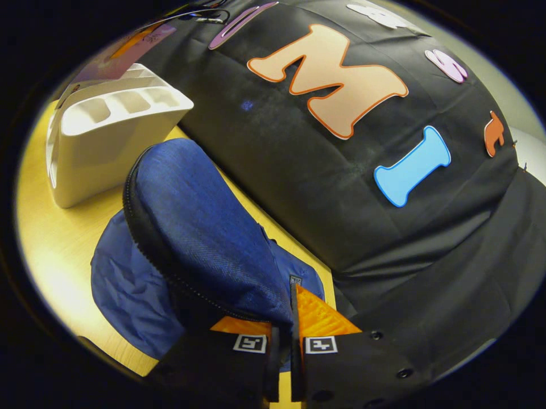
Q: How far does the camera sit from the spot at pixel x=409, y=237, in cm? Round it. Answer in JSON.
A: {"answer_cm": 49}
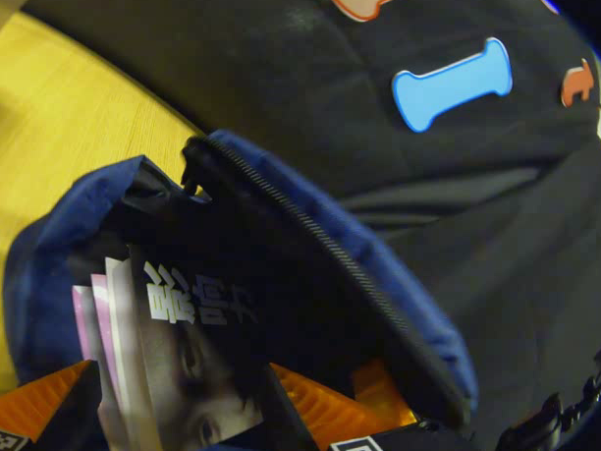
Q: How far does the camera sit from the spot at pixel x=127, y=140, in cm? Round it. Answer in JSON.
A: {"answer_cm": 35}
